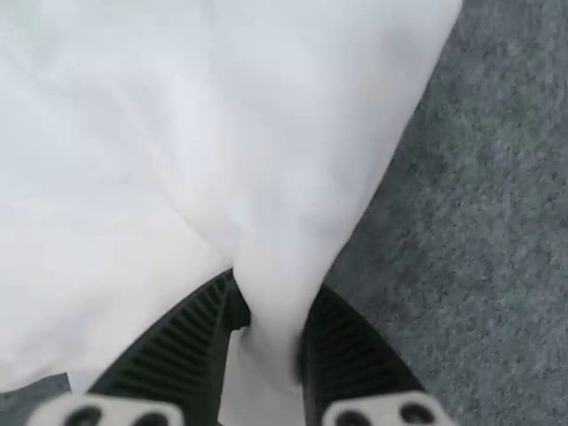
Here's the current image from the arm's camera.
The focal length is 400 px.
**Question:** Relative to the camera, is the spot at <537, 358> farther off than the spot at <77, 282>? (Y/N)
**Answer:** Y.

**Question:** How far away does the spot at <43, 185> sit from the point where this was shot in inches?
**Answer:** It's 5.1 inches away.

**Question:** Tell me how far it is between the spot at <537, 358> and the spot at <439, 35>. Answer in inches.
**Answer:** Roughly 7.9 inches in a straight line.

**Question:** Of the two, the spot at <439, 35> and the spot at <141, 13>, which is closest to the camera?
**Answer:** The spot at <141, 13> is closer to the camera.

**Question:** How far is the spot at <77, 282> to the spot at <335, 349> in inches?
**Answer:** Around 3.7 inches.

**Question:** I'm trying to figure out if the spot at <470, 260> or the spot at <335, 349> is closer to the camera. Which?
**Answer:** The spot at <335, 349> is nearer.

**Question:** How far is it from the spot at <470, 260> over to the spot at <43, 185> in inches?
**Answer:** Somewhere around 7.6 inches.

